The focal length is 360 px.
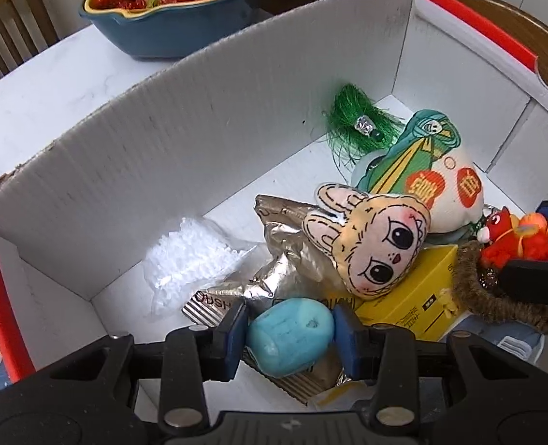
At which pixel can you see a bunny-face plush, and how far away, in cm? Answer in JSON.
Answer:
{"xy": [374, 246], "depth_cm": 15.5}

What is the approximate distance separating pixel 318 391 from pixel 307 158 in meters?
0.15

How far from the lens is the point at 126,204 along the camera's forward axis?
0.18 metres

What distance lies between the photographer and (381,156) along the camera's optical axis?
0.691 feet

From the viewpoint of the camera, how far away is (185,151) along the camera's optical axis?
0.594ft

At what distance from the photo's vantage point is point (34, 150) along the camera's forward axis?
276mm

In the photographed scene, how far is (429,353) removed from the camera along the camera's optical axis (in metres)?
0.09

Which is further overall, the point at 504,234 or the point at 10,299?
the point at 504,234

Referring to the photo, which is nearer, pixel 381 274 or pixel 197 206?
pixel 381 274

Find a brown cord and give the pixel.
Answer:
(499,303)

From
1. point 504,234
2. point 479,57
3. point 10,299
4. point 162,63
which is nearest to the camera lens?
point 10,299

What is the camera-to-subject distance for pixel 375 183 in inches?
7.15

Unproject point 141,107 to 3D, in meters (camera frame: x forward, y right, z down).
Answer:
(0.145, -0.058, -0.050)

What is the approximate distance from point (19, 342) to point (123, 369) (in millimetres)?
56

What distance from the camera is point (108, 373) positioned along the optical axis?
73mm

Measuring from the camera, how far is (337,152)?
0.25m

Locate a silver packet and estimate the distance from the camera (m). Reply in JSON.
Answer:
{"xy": [279, 260], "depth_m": 0.169}

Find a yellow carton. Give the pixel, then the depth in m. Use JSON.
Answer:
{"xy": [410, 298], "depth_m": 0.153}

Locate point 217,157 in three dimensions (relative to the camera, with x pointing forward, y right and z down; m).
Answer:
(0.201, -0.032, -0.036)

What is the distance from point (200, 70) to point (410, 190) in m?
0.12

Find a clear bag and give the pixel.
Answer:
[193, 255]

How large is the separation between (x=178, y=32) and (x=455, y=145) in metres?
0.23

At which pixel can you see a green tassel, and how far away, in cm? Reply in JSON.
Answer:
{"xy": [353, 122], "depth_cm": 21.5}
